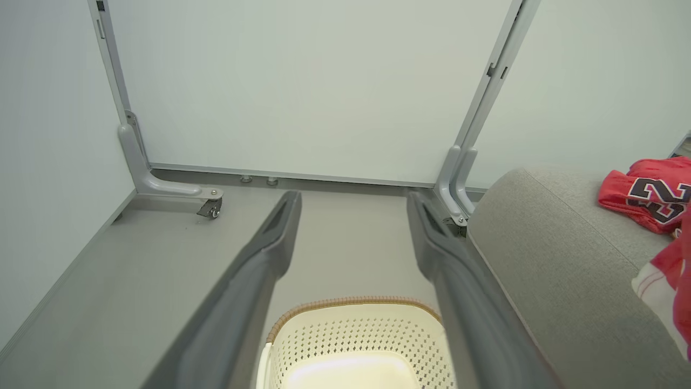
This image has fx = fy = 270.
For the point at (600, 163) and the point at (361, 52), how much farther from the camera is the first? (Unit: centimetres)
33.0 cm
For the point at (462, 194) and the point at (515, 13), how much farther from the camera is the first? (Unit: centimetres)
26.1 cm
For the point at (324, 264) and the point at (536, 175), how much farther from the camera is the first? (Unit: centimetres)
11.7 cm
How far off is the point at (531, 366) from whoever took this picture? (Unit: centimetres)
4.9 cm
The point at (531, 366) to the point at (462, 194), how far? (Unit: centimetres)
96.2 cm
